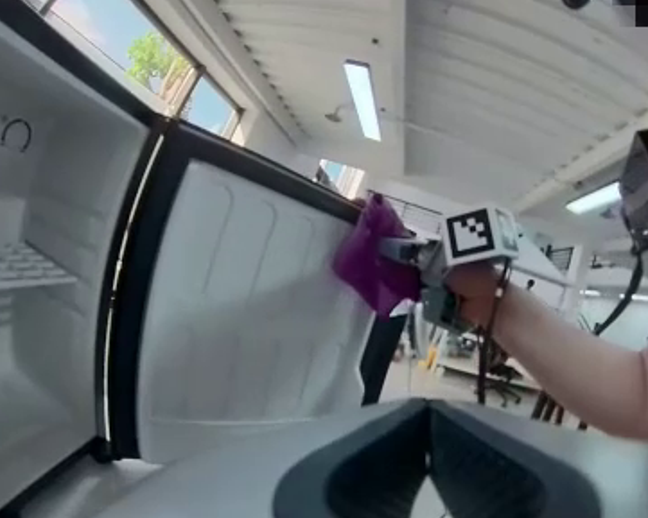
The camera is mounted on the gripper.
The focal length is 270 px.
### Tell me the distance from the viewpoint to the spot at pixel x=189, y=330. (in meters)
roughly 0.35 m

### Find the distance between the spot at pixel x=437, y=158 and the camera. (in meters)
roughly 3.26 m

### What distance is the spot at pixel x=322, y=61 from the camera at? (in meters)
roughly 2.40 m

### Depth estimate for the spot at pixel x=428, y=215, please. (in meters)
roughly 3.84 m

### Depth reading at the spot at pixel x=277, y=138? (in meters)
roughly 3.89 m

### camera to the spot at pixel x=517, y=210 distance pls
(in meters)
roughly 3.09 m

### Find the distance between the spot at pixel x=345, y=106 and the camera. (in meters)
roughly 3.07 m

